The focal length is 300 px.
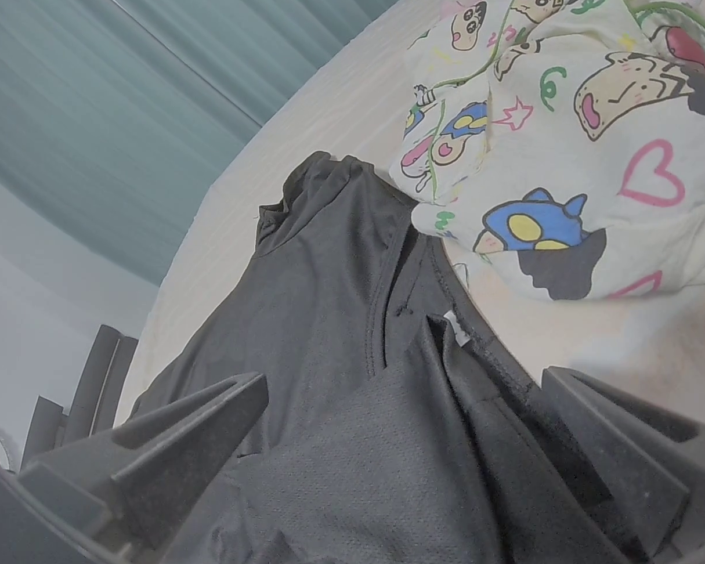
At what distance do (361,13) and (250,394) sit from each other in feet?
5.262

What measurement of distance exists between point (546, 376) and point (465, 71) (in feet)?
0.696

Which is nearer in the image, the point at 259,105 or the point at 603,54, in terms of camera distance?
the point at 603,54

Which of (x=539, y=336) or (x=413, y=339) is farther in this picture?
(x=413, y=339)

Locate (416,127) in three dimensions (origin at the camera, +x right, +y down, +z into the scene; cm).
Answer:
(4.4, -11.0, 19.3)

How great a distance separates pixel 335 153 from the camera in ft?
1.209

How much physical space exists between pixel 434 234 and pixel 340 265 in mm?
98

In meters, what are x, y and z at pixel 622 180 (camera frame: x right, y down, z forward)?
(0.082, -0.028, 0.066)

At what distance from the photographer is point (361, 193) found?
251mm

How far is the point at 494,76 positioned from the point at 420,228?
0.104 meters

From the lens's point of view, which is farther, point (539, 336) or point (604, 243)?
point (539, 336)

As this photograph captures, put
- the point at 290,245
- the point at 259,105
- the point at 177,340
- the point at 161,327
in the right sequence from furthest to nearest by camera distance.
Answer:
the point at 259,105
the point at 161,327
the point at 177,340
the point at 290,245

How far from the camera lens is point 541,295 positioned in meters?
0.099

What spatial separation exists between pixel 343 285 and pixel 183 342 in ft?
1.259

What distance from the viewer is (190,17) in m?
0.997

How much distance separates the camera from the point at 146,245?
2.036 meters

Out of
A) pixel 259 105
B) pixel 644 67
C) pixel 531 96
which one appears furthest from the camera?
pixel 259 105

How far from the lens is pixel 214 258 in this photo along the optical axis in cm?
55.3

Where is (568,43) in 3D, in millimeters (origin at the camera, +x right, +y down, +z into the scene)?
(97, -105, 87)

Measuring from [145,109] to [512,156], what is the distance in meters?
1.916

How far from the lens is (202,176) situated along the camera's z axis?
5.498 ft

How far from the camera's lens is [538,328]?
11.7 cm

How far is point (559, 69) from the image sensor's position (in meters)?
0.087
